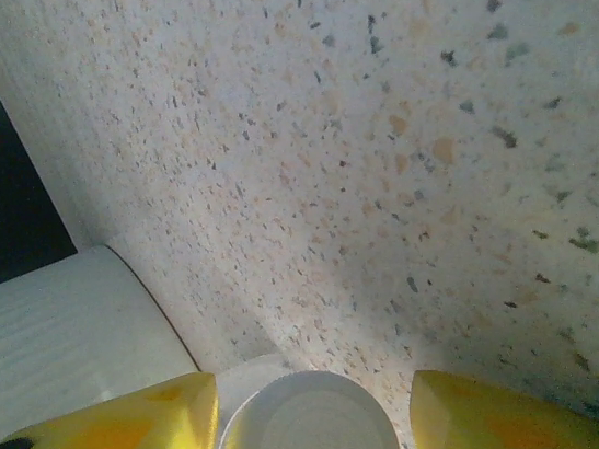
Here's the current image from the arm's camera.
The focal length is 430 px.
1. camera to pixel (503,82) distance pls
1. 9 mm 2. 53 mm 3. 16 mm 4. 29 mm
2
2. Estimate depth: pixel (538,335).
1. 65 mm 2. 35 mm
1
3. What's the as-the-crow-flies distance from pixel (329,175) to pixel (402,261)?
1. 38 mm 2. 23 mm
2
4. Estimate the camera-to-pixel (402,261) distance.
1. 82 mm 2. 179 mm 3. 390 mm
1
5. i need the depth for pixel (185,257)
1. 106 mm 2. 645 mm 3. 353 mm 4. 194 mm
4
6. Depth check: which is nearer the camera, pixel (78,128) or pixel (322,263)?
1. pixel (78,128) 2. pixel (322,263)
2
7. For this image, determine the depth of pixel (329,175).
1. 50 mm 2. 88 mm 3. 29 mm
2
